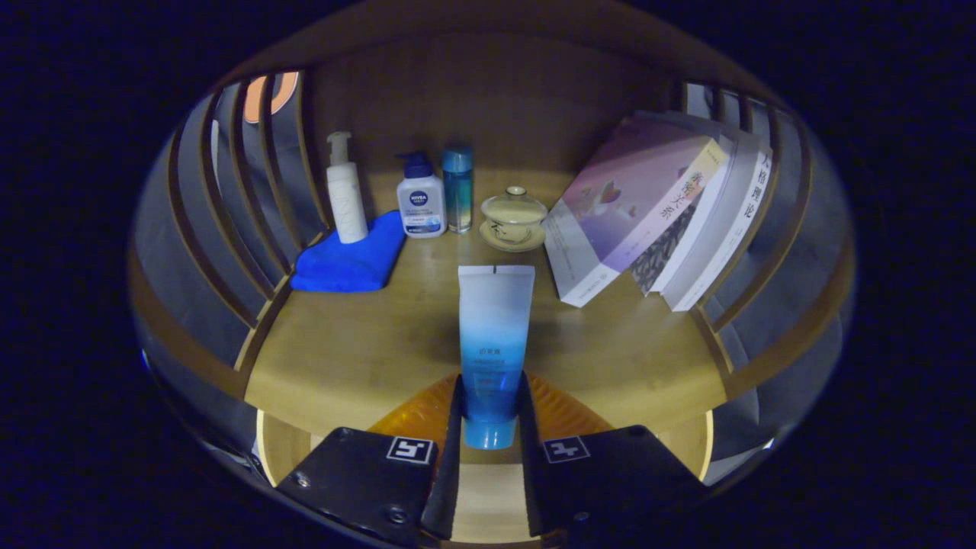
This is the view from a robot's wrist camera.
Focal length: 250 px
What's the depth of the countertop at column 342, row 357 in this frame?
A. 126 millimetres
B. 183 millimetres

B

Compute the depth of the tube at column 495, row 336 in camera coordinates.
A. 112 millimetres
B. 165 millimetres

A

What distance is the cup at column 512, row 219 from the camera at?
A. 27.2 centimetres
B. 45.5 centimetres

A

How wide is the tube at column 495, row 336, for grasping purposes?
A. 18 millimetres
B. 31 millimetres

B

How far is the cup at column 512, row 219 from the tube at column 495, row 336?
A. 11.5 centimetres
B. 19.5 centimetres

B

